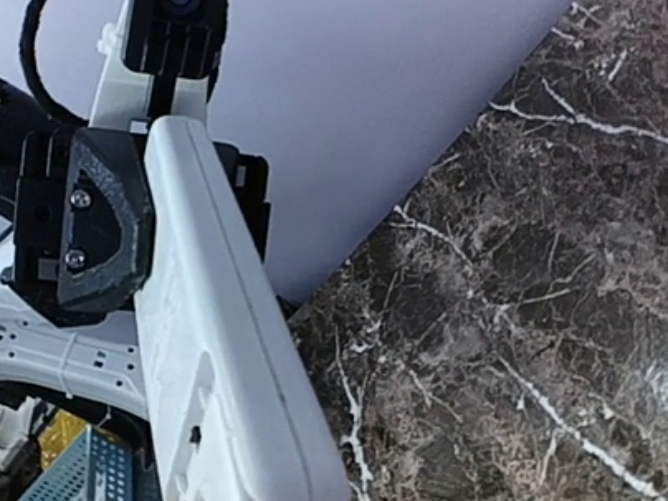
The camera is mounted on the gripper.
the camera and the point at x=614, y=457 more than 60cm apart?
no
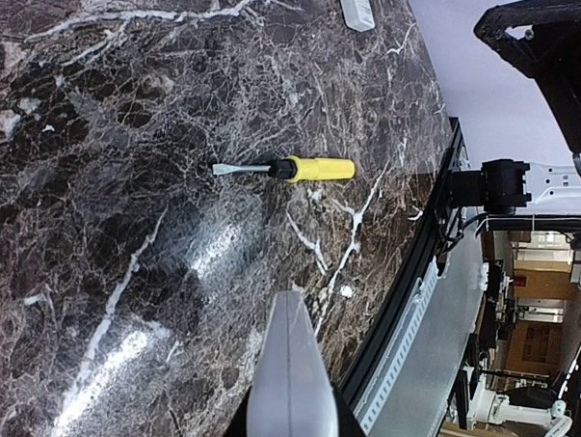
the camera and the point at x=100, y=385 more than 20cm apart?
no
